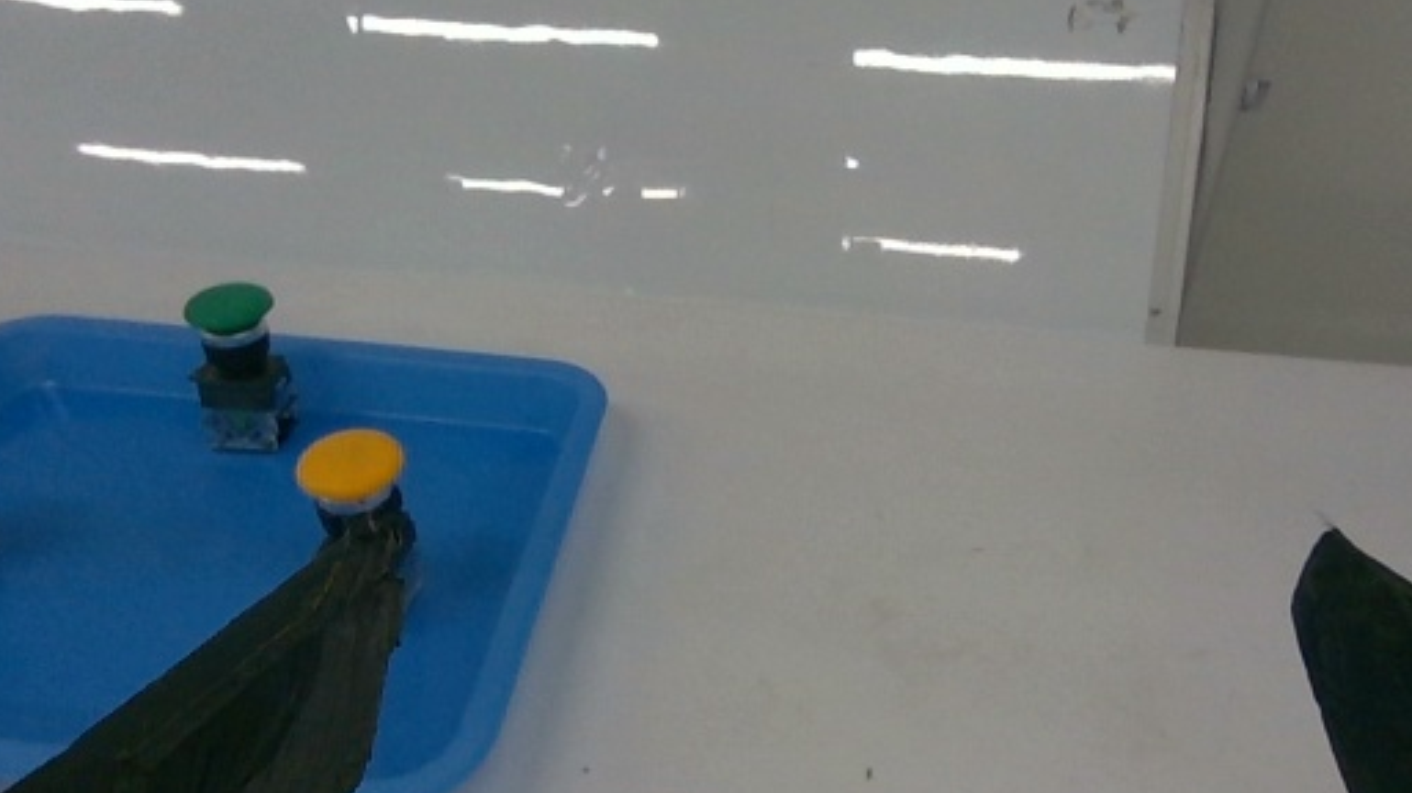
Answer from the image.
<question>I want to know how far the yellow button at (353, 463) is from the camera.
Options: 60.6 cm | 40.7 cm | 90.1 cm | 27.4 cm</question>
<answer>40.7 cm</answer>
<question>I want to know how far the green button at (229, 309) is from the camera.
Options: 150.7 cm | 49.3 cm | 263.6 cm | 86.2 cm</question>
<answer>49.3 cm</answer>
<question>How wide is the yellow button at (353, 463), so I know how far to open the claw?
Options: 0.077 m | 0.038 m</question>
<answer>0.038 m</answer>
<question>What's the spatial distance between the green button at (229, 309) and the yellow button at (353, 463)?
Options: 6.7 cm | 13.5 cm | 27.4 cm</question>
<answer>13.5 cm</answer>
